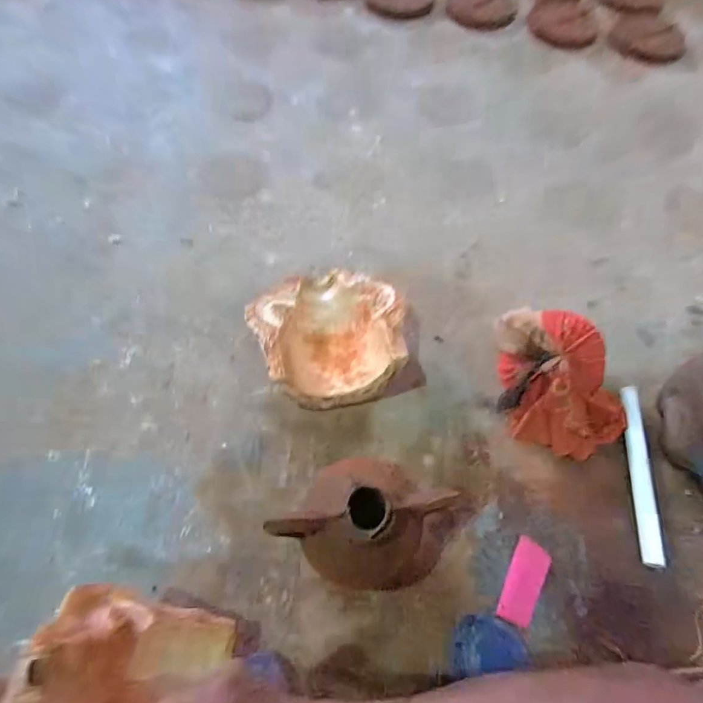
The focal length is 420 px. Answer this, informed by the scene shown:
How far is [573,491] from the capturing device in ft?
1.994

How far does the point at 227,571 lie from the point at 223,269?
505 mm

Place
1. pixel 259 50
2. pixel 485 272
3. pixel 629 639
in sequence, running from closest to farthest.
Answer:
pixel 629 639, pixel 485 272, pixel 259 50

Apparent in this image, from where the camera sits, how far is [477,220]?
2.832ft

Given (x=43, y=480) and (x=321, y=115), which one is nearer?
(x=43, y=480)

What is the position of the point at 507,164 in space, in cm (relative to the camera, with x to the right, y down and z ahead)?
(34.0, -40.6, 93.9)

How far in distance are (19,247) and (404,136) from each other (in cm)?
81.7

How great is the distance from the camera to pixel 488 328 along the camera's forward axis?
0.741m

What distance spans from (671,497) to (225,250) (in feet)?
2.753

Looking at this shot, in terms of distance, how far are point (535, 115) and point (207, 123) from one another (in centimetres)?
77.0

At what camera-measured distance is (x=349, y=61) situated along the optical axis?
107.9 centimetres

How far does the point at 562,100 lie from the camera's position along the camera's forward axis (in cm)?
106.2

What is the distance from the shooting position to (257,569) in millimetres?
555

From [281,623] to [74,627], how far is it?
0.829 feet

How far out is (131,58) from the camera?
104.5 cm

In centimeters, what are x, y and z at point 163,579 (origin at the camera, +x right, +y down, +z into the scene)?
(-25.0, 30.4, 54.1)

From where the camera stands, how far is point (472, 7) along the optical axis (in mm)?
1188

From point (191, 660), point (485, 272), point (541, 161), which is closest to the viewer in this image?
point (191, 660)

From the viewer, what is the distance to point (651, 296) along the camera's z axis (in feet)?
2.509

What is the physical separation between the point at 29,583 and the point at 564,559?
0.726 m

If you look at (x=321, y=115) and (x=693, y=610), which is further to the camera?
(x=321, y=115)

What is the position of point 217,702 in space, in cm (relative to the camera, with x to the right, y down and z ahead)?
(-8.7, 22.7, 26.1)

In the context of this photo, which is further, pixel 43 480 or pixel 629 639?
pixel 43 480
